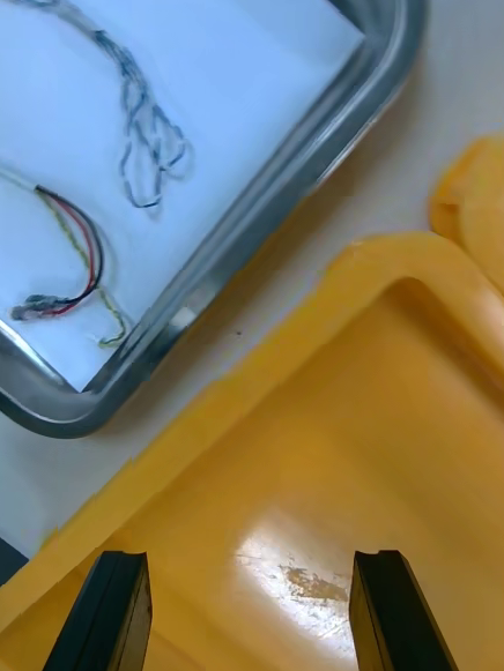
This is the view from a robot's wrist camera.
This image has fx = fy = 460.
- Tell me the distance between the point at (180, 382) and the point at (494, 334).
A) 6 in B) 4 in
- A
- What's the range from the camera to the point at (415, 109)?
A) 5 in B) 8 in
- B
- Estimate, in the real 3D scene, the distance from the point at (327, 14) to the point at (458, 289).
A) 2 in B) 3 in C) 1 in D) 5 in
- D
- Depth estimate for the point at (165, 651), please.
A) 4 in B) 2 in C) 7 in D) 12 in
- D
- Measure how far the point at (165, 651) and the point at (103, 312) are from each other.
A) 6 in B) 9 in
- B
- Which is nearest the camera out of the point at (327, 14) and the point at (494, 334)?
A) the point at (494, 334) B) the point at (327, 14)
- A
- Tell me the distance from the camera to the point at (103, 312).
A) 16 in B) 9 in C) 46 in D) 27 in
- B
